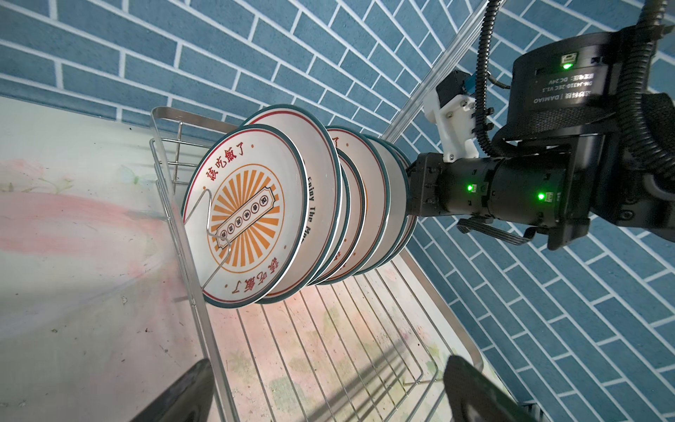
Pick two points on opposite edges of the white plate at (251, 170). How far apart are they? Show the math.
Physical size ≈ 17.7 cm
Edge pixels: (230, 133), (266, 293)
Size in the image = √((266 - 230)² + (293 - 133)²) = 164 px
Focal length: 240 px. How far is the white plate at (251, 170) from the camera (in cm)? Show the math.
Depth = focal length × physical size / size in the image = 240 × 17.7 / 164 = 25.9 cm
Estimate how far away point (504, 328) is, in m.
0.581
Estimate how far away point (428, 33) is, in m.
0.547
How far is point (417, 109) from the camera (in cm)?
68.2
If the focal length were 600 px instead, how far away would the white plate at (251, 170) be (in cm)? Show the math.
Depth = focal length × physical size / size in the image = 600 × 17.7 / 164 = 64.8 cm
